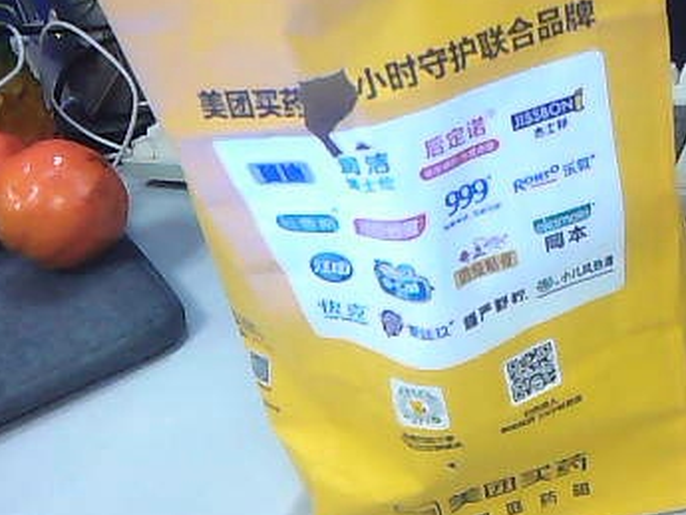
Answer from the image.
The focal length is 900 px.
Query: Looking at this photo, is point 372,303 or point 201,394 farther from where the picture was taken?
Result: Point 201,394.
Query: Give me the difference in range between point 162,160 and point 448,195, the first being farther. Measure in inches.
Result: 17.7 in.
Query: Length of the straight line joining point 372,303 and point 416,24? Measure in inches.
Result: 3.6 in.
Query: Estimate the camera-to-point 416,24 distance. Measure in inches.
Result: 8.8 in.
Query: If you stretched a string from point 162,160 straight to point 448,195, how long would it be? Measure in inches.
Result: 18.9 in.
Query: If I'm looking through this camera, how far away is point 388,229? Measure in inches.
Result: 9.9 in.
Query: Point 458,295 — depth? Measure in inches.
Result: 10.5 in.
